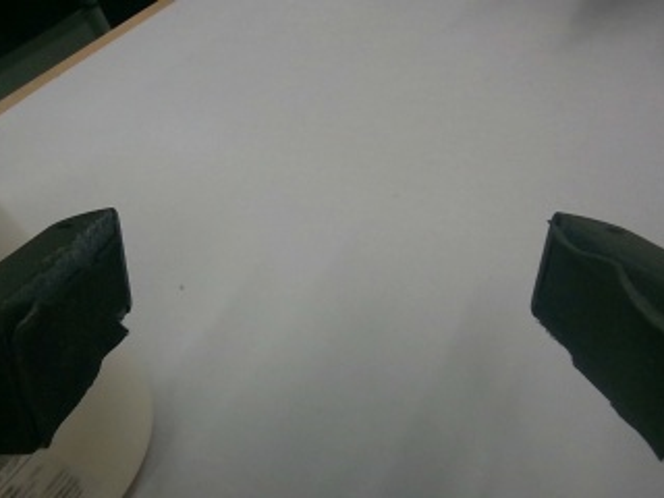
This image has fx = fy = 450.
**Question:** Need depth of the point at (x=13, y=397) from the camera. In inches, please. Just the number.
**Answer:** 2.4

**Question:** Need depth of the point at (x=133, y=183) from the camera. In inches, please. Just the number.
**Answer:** 9.7

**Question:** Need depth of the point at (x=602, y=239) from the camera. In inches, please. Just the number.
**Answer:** 3.2

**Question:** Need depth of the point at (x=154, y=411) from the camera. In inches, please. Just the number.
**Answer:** 5.9

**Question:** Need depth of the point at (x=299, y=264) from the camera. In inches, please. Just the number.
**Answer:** 7.2

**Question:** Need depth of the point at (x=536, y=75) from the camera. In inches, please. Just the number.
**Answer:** 9.4

